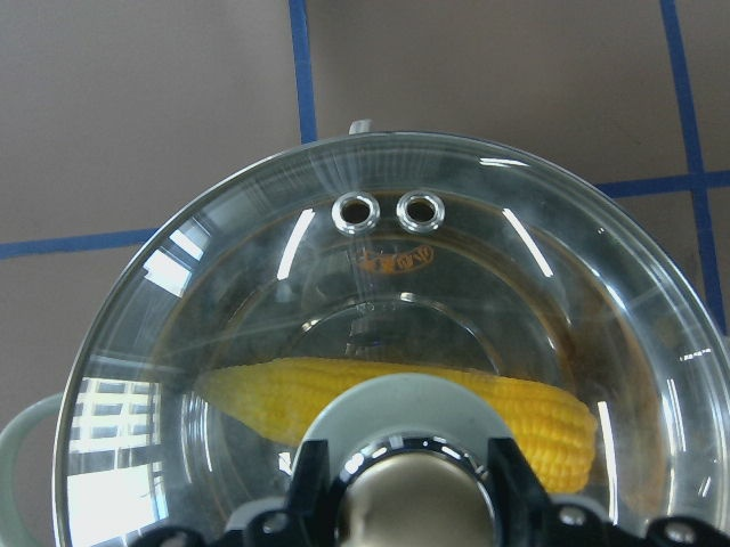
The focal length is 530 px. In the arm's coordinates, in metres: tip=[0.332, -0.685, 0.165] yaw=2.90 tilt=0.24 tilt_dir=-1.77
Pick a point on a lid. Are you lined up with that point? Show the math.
Lid: at (429, 253)
Where the gripper would land: (407, 468)
Offset right in the image ≈ 0.017 m
Offset up in the image ≈ 0.079 m
Image right, in the arm's axes = (cos(yaw), sin(yaw)) = (cos(2.90), sin(2.90)) = (-0.971, 0.239)
Image up, in the arm's axes = (-sin(yaw), cos(yaw)) = (-0.239, -0.971)
Move = offset right × image right + offset up × image up = 0.017 × (-0.971, 0.239) + 0.079 × (-0.239, -0.971) = (-0.035, -0.073) m
Target = tip + move = (0.332, -0.685) + (-0.035, -0.073) = (0.297, -0.758) m
Distance to move = √((-0.035)² + (-0.073)²) = 0.081 m
Lined up (within 0.02 m)? 0.081 ≥ 0.02, so no
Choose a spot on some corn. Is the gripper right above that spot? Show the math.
Corn: at (277, 398)
Where the gripper would land: (407, 468)
Offset right in the image ≈ -0.053 m
Offset up in the image ≈ 0.016 m
Image right, in the arm's axes = (cos(yaw), sin(yaw)) = (cos(2.90), sin(2.90)) = (-0.971, 0.239)
Image up, in the arm's axes = (-sin(yaw), cos(yaw)) = (-0.239, -0.971)
Move = offset right × image right + offset up × image up = -0.053 × (-0.971, 0.239) + 0.016 × (-0.239, -0.971) = (0.048, -0.028) m
Target = tip + move = (0.332, -0.685) + (0.048, -0.028) = (0.380, -0.713) m
Distance to move = √(0.048² + (-0.028)²) = 0.056 m
Lined up (within 0.02 m)? 0.056 ≥ 0.02, so no
